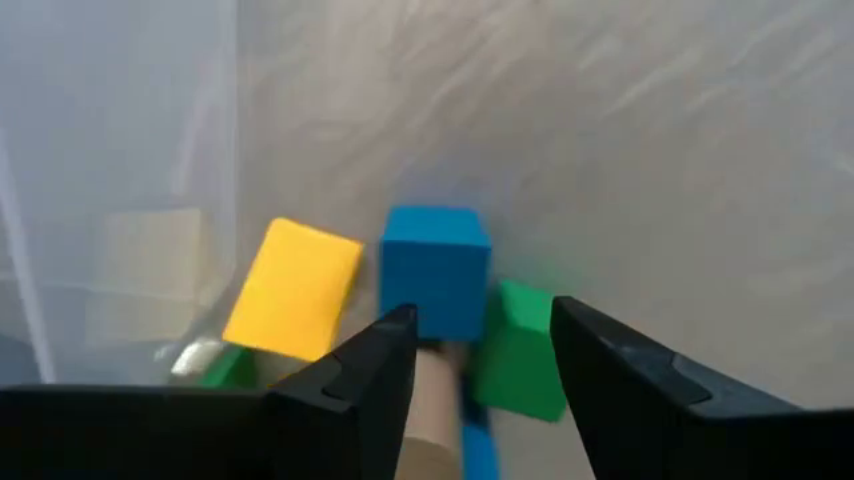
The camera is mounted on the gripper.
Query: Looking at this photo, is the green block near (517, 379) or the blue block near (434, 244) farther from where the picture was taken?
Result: The green block sits farther back.
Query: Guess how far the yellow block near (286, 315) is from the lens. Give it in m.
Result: 0.131 meters, roughly.
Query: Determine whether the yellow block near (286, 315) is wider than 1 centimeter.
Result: yes
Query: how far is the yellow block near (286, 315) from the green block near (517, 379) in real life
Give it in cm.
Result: I get 7.4 centimeters.
